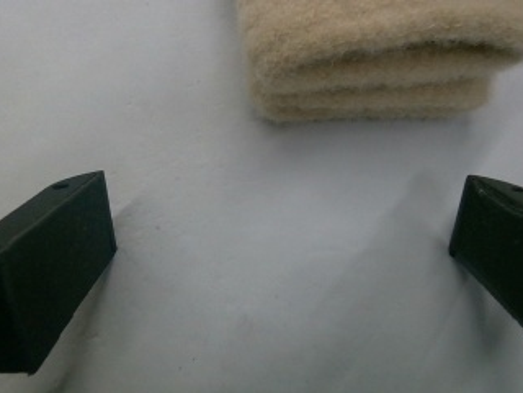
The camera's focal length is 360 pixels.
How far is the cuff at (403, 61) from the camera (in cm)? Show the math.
True size ~ 6.9 cm
Edges: (247, 61), (522, 61)
Size in pixels = 522 - 247 = 275 px
Distance = focal length * true size / size in pixels = 360 * 6.9 / 275 = 9.0 cm
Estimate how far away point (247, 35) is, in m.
0.09
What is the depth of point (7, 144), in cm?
10.8
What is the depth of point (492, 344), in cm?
8.9
